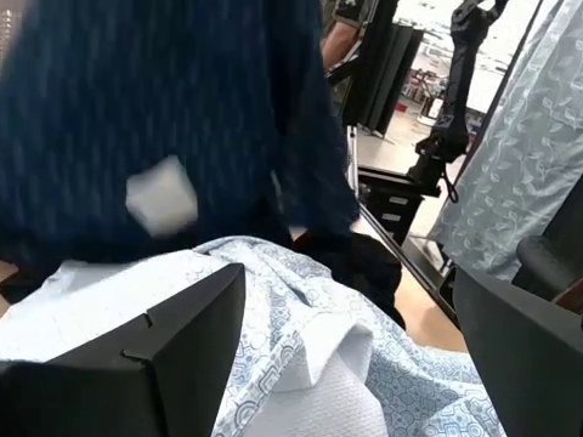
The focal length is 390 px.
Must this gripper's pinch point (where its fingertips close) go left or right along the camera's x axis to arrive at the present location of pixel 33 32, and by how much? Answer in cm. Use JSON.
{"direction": "left", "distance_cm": 16.8}

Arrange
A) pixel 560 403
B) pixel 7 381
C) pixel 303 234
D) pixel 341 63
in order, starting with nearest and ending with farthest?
pixel 7 381 → pixel 560 403 → pixel 303 234 → pixel 341 63

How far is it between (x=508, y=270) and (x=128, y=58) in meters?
2.511

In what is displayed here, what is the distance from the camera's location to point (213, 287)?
0.089 metres

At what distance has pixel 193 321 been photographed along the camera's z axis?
73 millimetres

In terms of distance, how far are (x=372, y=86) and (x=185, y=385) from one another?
945mm

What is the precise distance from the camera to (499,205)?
299.1cm

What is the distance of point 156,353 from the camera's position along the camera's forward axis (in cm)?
6.1

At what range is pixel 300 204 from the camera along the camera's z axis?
38.2 centimetres

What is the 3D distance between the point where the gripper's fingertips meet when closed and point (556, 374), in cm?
5.3

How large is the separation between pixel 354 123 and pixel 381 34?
205mm

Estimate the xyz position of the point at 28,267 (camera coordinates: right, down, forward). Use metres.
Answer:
(-0.202, 0.038, 0.313)

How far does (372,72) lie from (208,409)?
0.929 m

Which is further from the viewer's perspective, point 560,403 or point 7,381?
point 560,403

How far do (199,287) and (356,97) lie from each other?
90.3 cm

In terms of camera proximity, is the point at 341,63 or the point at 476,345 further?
the point at 341,63

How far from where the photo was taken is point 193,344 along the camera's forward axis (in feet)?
0.239

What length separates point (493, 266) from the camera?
7.708ft

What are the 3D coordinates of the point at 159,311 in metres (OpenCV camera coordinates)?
(-0.025, 0.018, 0.077)

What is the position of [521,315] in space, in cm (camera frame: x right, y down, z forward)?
(4.5, 1.9, 7.4)

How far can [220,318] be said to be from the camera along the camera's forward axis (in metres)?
0.086

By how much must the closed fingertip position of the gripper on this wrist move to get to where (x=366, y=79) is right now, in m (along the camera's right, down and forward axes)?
(0.158, -0.344, 0.800)

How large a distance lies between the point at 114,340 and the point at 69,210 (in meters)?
0.257

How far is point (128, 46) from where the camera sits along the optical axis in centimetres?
25.4

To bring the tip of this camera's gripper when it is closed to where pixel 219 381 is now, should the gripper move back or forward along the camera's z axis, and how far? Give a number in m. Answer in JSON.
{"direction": "back", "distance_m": 0.022}

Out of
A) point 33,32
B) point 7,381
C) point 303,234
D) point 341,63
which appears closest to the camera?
point 7,381

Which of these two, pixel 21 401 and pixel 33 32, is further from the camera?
pixel 33 32
